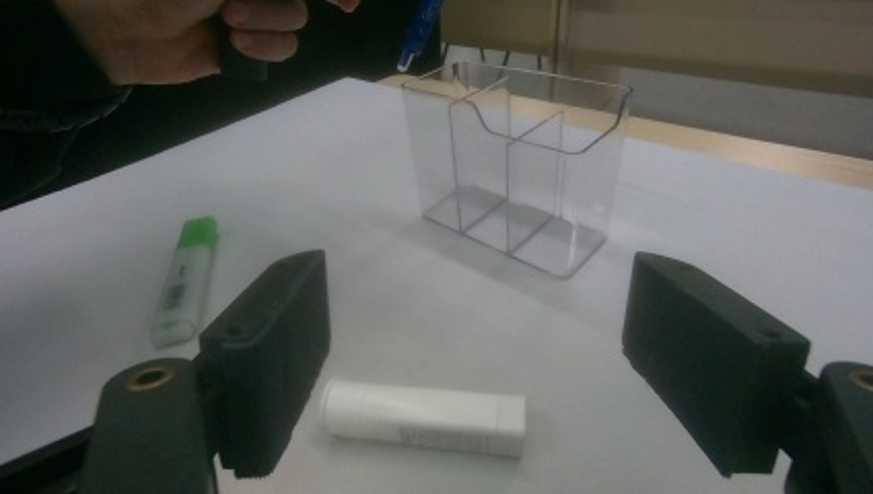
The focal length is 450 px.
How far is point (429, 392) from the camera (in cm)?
19.8
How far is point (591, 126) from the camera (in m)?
0.27
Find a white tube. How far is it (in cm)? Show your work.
Location: (423, 418)
Opposite edges: (319, 409), (524, 427)
Size in the image = √((524 − 319)² + (427 − 409)²) = 206 px
Physical size ≈ 8.8 cm
Distance = focal length × physical size ÷ size in the image = 450 × 8.8 ÷ 206 = 19.2 cm
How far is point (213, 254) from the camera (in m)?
0.32
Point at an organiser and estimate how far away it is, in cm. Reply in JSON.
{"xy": [519, 163], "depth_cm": 24.6}
